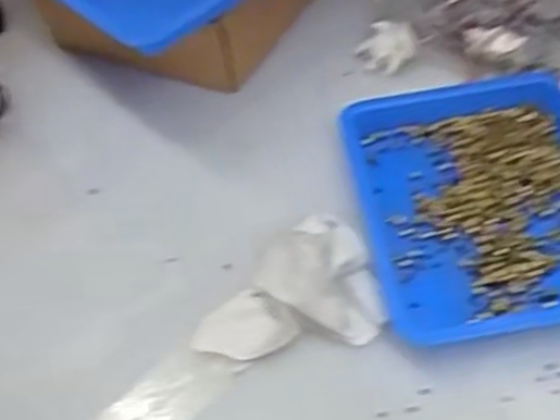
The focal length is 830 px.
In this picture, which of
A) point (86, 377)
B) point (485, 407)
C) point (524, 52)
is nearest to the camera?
point (485, 407)

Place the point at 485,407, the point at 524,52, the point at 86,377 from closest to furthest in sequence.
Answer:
the point at 485,407 → the point at 86,377 → the point at 524,52

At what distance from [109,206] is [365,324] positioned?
0.729 feet

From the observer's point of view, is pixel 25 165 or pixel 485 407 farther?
pixel 25 165

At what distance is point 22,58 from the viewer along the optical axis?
0.763 metres

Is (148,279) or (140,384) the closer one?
(140,384)

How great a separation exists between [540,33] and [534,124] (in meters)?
0.089

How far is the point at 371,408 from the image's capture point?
19.12 inches

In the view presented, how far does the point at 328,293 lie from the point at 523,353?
0.404 feet

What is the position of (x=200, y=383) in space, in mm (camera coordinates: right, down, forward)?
(-49, 107, 516)

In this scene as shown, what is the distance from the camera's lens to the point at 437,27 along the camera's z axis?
0.677 m

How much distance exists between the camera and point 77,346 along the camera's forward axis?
0.544m

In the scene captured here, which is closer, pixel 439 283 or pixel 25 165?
pixel 439 283

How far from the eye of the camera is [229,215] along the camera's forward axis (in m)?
0.600

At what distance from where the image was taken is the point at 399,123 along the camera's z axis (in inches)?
24.74

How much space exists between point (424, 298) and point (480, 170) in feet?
0.387

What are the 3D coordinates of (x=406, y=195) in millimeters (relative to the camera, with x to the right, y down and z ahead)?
(91, -10, 591)

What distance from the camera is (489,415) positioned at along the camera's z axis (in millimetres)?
474

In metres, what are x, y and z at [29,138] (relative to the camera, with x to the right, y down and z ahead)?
(-0.202, -0.057, 0.681)

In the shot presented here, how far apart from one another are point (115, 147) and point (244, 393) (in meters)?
0.249

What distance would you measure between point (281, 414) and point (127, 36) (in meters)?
0.294

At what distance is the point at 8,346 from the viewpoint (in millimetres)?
551

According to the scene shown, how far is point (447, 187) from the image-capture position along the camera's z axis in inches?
23.05
